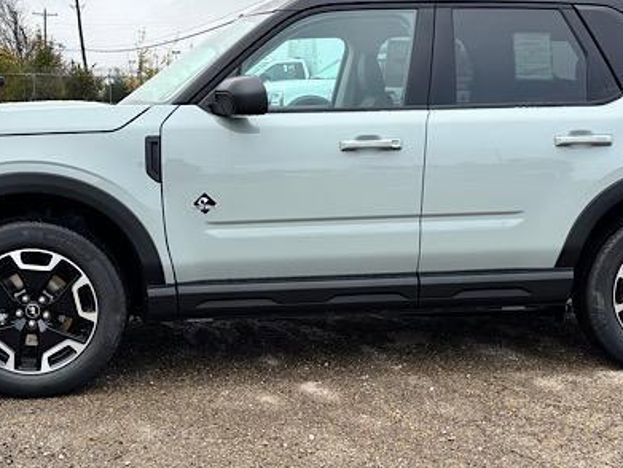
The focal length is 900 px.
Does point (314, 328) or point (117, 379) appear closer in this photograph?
point (117, 379)

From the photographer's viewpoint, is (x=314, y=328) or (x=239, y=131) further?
(x=314, y=328)

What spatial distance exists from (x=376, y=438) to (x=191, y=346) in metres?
1.56

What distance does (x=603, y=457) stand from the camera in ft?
11.4

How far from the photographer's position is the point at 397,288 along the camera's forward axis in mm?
4240

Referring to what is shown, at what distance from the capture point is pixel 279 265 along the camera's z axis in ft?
13.6

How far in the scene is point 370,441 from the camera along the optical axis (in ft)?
11.8

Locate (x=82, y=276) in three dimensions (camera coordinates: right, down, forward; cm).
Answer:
(-102, 19, 400)

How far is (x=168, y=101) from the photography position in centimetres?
414

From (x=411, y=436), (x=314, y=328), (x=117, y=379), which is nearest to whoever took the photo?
(x=411, y=436)

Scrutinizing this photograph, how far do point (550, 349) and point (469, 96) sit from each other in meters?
1.53

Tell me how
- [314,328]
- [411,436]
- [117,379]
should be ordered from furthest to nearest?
[314,328] > [117,379] > [411,436]

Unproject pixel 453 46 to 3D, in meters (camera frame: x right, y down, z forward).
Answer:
(0.68, -0.90, 4.31)

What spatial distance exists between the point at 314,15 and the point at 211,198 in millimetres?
1005

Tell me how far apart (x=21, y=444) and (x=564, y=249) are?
263cm

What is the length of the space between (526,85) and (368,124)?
836 millimetres

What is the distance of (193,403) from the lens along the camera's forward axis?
4012 millimetres

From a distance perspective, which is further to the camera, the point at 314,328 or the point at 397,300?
the point at 314,328

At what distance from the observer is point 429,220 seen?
421 centimetres

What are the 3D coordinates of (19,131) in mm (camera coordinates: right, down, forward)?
(-1273, -449, 3925)

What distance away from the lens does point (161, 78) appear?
4.66 meters

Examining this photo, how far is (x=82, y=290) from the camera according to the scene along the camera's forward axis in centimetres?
402

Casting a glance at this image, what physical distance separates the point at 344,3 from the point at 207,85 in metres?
0.76
